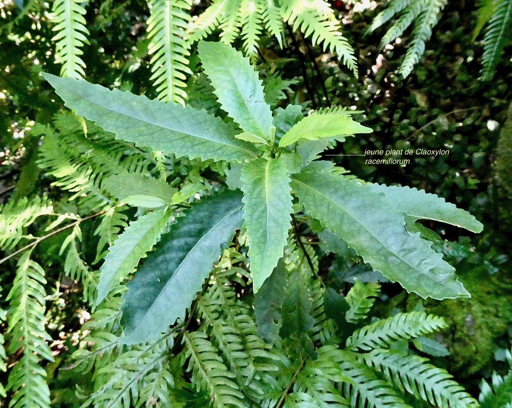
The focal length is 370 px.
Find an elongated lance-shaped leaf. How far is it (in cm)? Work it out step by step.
Location: (153, 121)
Opposite edges: (43, 75), (255, 153)
Size in the image = sqrt((255 - 43)^2 + (153 - 75)^2) = 226 px
Real size: about 15.5 cm
Depth = focal length * real size / size in the image = 370 * 15.5 / 226 = 25.4 cm
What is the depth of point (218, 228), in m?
0.260
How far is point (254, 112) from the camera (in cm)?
27.0
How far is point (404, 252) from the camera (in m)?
0.219
